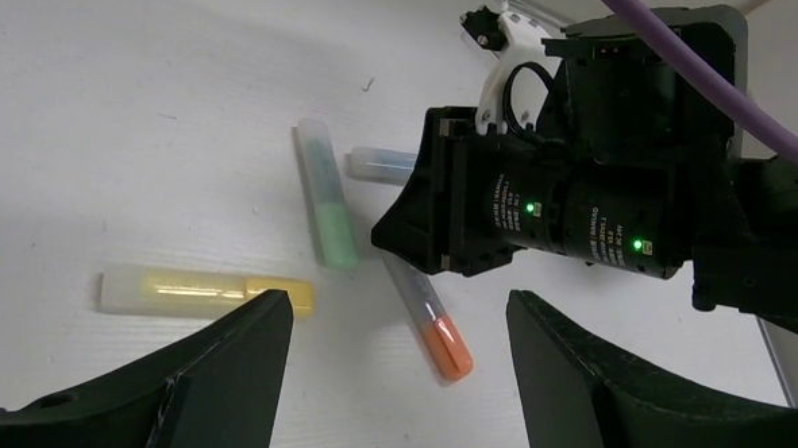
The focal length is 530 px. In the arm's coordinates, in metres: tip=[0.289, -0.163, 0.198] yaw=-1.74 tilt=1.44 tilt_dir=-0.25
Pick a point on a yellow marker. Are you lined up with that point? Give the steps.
Yellow marker: at (134, 289)
Going straight down, the gripper lands at: (224, 418)
Error right in the picture ≈ -0.061 m
Error up in the picture ≈ 0.061 m
Picture right, in the arm's axes = (cos(yaw), sin(yaw)) = (cos(-1.74), sin(-1.74)) = (-0.168, -0.986)
Picture up, in the arm's axes = (-sin(yaw), cos(yaw)) = (0.986, -0.168)
Move = error right × picture right + error up × picture up = -0.061 × (-0.168, -0.986) + 0.061 × (0.986, -0.168) = (0.070, 0.050) m
Target = tip + move = (0.289, -0.163) + (0.070, 0.050) = (0.359, -0.113) m
Length of the move = √(0.070² + 0.050²) = 0.086 m
Lined up (within 0.02 m)? 0.086 ≥ 0.02, so no
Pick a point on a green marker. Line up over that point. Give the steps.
Green marker: at (311, 132)
Going straight down, the gripper lands at: (224, 418)
Error right in the picture ≈ 0.023 m
Error up in the picture ≈ 0.205 m
Picture right, in the arm's axes = (cos(yaw), sin(yaw)) = (cos(-1.74), sin(-1.74)) = (-0.168, -0.986)
Picture up, in the arm's axes = (-sin(yaw), cos(yaw)) = (0.986, -0.168)
Move = error right × picture right + error up × picture up = 0.023 × (-0.168, -0.986) + 0.205 × (0.986, -0.168) = (0.198, -0.057) m
Target = tip + move = (0.289, -0.163) + (0.198, -0.057) = (0.487, -0.220) m
Length of the move = √(0.198² + (-0.057)²) = 0.206 m
Lined up to begin with (within 0.02 m)? 0.206 ≥ 0.02, so no
